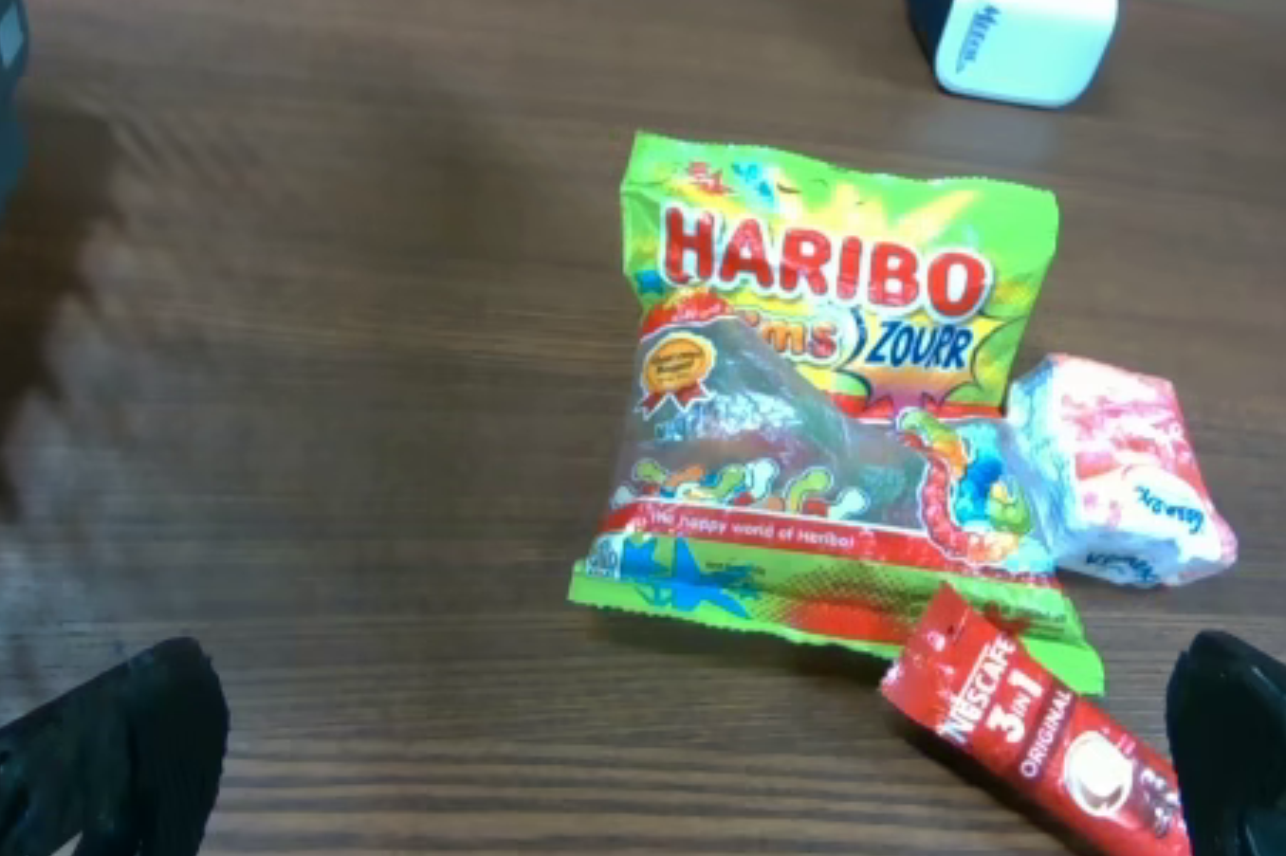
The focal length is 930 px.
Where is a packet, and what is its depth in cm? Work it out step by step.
Position in the image: (968, 686)
Edges: (1020, 791), (1087, 702)
Apparent span = √((1087 − 1020)² + (791 − 702)²) = 111 px
True span ≈ 2.7 cm
Depth = focal length × true span ÷ apparent span = 930 × 2.7 ÷ 111 = 22.6 cm
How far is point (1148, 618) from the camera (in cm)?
28.0
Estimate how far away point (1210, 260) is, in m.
0.423
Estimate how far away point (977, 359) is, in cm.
29.9
